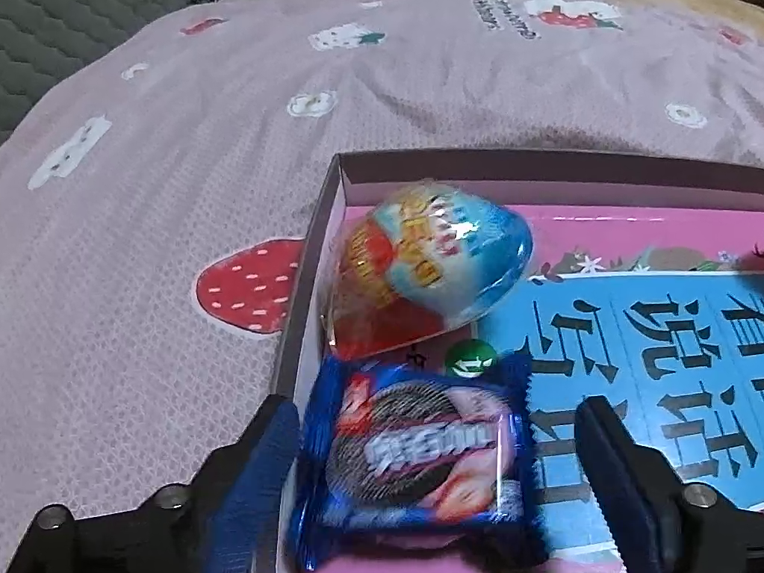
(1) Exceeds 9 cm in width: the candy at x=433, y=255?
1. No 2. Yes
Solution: 1.
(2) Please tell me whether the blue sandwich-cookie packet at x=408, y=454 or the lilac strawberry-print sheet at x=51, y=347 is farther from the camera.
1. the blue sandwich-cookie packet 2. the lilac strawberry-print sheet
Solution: 2.
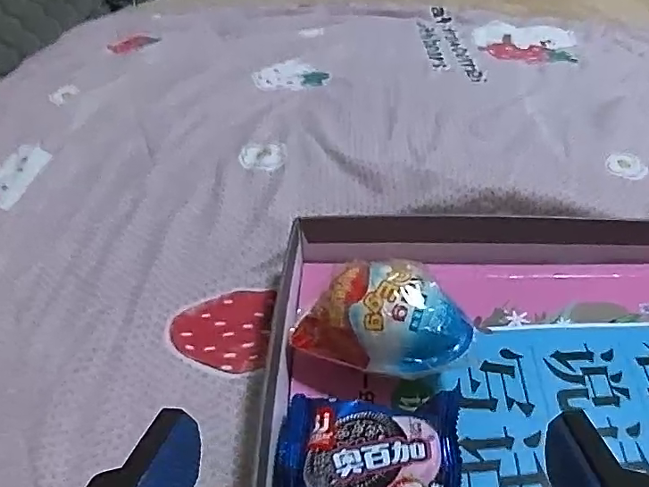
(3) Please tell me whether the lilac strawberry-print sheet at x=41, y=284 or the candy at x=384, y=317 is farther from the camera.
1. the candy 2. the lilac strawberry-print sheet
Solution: 2.
